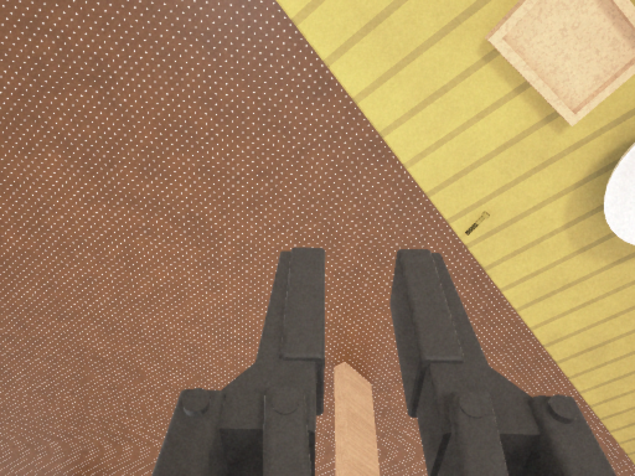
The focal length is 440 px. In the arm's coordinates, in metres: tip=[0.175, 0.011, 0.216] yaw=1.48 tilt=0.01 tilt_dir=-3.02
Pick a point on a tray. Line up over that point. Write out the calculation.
Tray: pixel (569, 50)
Where the gripper would land: (337, 39)
Gap right in the image ~ 0.192 m
Gap up in the image ~ -0.005 m
Image right, in the arm's axes = (cos(yaw), sin(yaw)) = (cos(1.48), sin(1.48)) = (0.091, 0.996)
Image up, in the arm's axes = (-sin(yaw), cos(yaw)) = (-0.996, 0.091)
Move = gap right * image right + gap up * image up = 0.192 * (0.091, 0.996) + (-0.005) * (-0.996, 0.091) = (0.022, 0.191) m
New position = tip + move = (0.175, 0.011) + (0.022, 0.191) = (0.197, 0.202) m
Length of the move = sqrt(0.022**2 + 0.191**2) = 0.192 m
Already lined up (within 0.02 m)? 0.192 >= 0.02, so no
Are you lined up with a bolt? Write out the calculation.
Bolt: pixel (478, 222)
Where the gripper would land: (337, 39)
Gap right in the image ~ 0.153 m
Gap up in the image ~ -0.174 m
Image right, in the arm's axes = (cos(yaw), sin(yaw)) = (cos(1.48), sin(1.48)) = (0.091, 0.996)
Image up, in the arm's axes = (-sin(yaw), cos(yaw)) = (-0.996, 0.091)
Move = gap right * image right + gap up * image up = 0.153 * (0.091, 0.996) + (-0.174) * (-0.996, 0.091) = (0.187, 0.137) m
New position = tip + move = (0.175, 0.011) + (0.187, 0.137) = (0.362, 0.148) m
Length of the move = sqrt(0.187**2 + 0.137**2) = 0.232 m
Lined up (within 0.02 m)? 0.232 >= 0.02, so no
